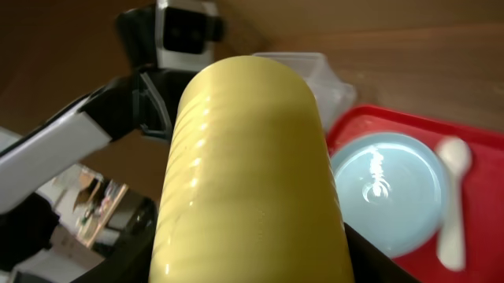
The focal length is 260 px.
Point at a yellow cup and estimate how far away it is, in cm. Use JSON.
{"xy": [250, 224], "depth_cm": 6.6}
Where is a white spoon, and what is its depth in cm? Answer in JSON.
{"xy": [452, 150], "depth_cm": 31.6}
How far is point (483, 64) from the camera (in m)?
0.35
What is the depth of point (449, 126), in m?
0.33
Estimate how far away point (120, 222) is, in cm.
245.7
